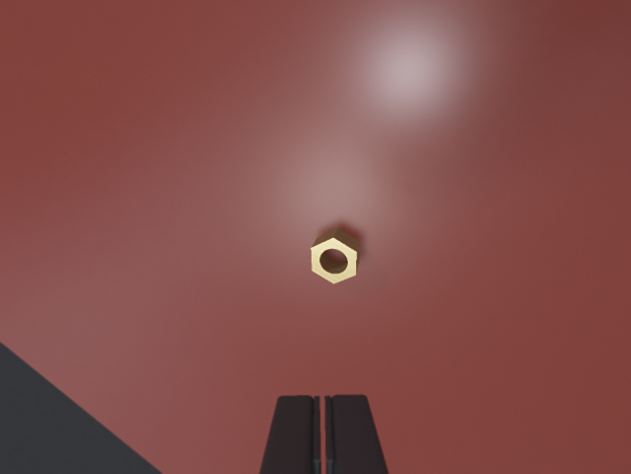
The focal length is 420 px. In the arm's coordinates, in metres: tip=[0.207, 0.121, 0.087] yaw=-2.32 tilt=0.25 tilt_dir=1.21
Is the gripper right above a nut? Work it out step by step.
Nut: at (330, 266)
Going straight down, the gripper lands at: (371, 235)
Offset right in the image ≈ -0.017 m
Offset up in the image ≈ -0.014 m
Image right, in the arm's axes = (cos(yaw), sin(yaw)) = (cos(-2.32), sin(-2.32)) = (-0.681, -0.732)
Image up, in the arm's axes = (-sin(yaw), cos(yaw)) = (0.732, -0.681)
Move = offset right × image right + offset up × image up = -0.017 × (-0.681, -0.732) + (-0.014) × (0.732, -0.681) = (0.001, 0.022) m
New position = tip + move = (0.207, 0.121) + (0.001, 0.022) = (0.208, 0.143) m
Distance to move = √(0.001² + 0.022²) = 0.022 m
Lined up (within 0.02 m)? 0.022 ≥ 0.02, so no
